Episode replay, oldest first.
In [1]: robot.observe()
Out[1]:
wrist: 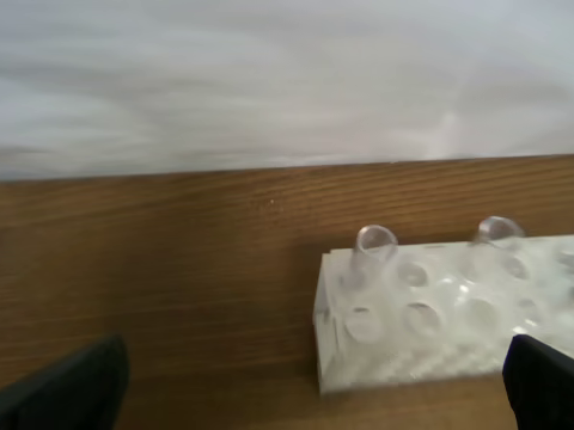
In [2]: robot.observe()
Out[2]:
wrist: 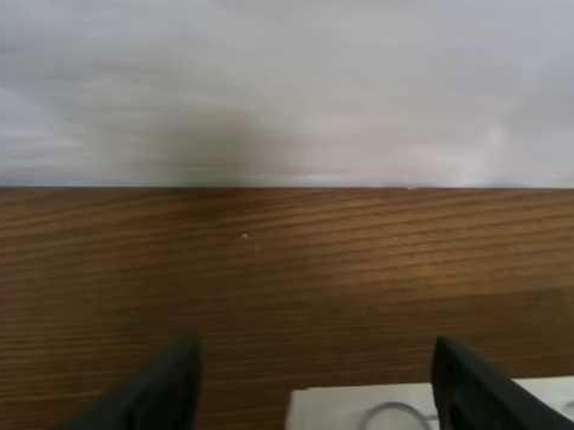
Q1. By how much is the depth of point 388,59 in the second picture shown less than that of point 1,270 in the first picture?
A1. 11.2 centimeters.

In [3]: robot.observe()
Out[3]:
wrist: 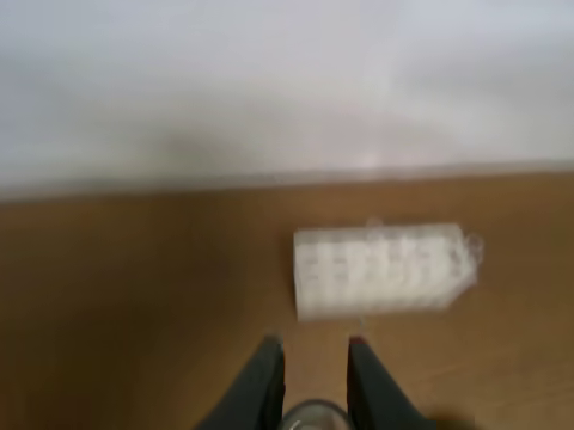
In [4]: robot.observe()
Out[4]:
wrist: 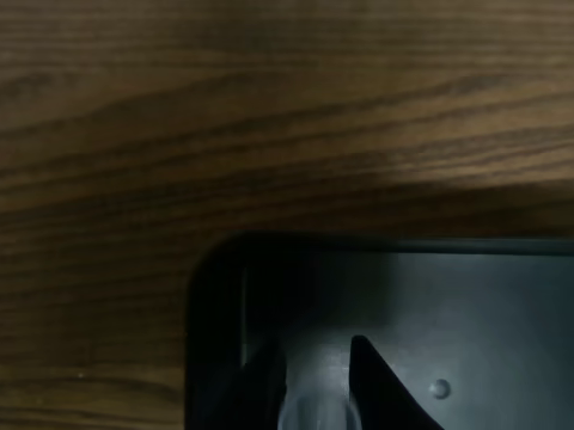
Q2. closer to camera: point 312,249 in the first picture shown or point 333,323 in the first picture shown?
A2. Point 333,323 in the first picture shown.

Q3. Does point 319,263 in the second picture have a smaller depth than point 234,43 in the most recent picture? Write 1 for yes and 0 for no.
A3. 0

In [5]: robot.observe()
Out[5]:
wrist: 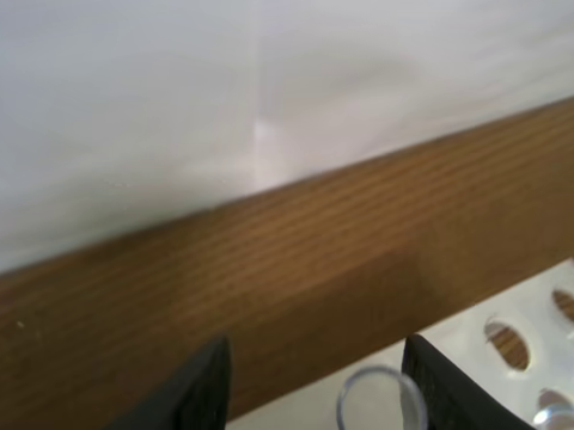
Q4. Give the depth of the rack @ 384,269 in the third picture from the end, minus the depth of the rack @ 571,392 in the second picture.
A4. 19.8 centimeters.

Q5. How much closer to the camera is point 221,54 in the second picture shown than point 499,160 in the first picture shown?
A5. 17.8 centimeters.

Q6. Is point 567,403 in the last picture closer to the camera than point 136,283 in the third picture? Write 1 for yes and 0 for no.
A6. 1

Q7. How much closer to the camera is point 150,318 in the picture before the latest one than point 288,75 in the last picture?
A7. 4.9 centimeters.

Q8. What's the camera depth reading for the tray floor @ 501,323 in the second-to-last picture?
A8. 15.5 centimeters.

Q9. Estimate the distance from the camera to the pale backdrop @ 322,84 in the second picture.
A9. 20.1 centimeters.

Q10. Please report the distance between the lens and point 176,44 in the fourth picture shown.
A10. 16.8 centimeters.

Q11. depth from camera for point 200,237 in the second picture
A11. 24.5 centimeters.

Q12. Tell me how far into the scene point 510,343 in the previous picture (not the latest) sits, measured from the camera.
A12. 15.5 centimeters.

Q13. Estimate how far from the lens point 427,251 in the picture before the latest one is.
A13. 15.8 centimeters.

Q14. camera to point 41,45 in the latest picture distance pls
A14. 15.8 centimeters.

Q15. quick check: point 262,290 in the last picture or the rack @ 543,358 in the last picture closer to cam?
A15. The rack @ 543,358 in the last picture.

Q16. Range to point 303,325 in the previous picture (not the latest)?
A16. 15.8 centimeters.

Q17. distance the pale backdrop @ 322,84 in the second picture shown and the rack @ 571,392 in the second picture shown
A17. 21.3 centimeters.

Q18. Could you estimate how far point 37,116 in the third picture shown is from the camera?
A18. 44.5 centimeters.

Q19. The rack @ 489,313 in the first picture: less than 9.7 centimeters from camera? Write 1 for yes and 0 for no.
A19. 0

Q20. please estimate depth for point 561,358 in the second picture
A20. 20.8 centimeters.

